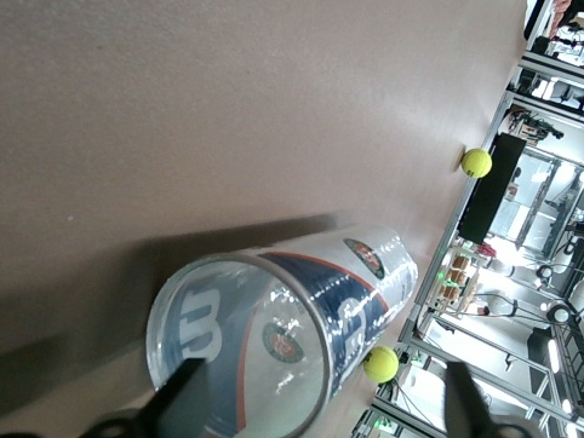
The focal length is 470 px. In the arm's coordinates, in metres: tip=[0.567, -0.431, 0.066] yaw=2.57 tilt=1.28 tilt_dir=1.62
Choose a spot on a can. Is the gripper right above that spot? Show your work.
Can: at (284, 318)
Going straight down, the gripper lands at: (187, 318)
Offset right in the image ~ 0.021 m
Offset up in the image ~ -0.016 m
Image right, in the arm's axes = (cos(yaw), sin(yaw)) = (cos(2.57), sin(2.57)) = (-0.841, 0.541)
Image up, in the arm's axes = (-sin(yaw), cos(yaw)) = (-0.541, -0.841)
Move = offset right * image right + offset up * image up = 0.021 * (-0.841, 0.541) + (-0.016) * (-0.541, -0.841) = (-0.009, 0.025) m
Target = tip + move = (0.567, -0.431) + (-0.009, 0.025) = (0.558, -0.406) m
Length of the move = sqrt((-0.009)**2 + 0.025**2) = 0.027 m
Lined up (within 0.02 m)? 0.027 >= 0.02, so no
